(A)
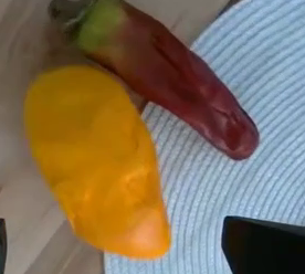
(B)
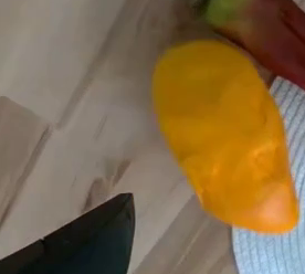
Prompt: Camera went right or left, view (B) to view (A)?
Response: right

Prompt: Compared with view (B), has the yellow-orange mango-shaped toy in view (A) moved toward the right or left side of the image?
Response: left

